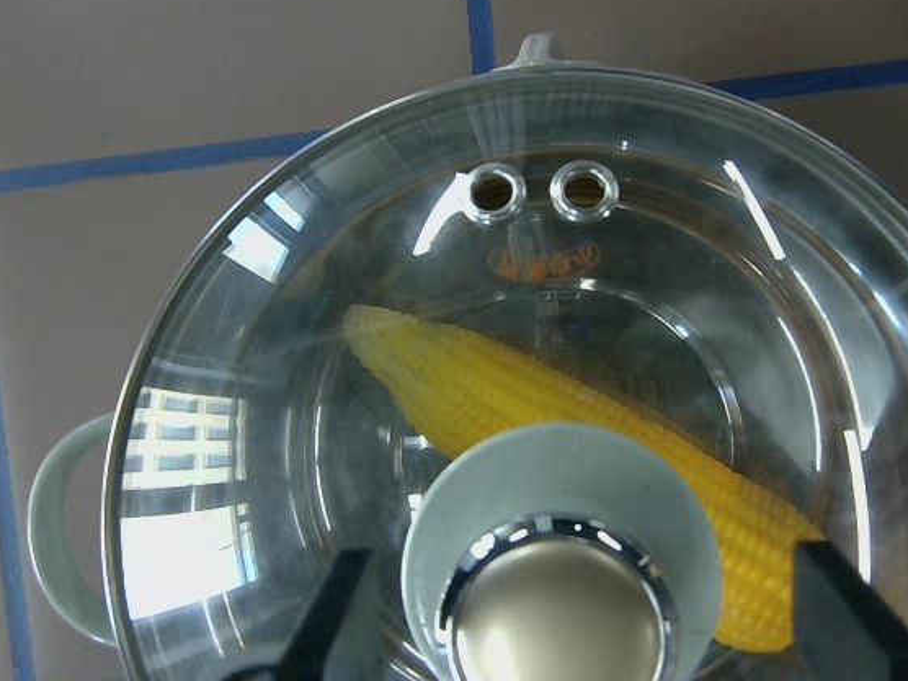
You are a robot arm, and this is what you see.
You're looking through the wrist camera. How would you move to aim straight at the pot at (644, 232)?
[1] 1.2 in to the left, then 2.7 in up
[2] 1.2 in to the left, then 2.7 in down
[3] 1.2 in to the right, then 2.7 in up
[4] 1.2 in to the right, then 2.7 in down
[3]
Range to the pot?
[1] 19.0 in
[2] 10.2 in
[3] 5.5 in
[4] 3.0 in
[2]
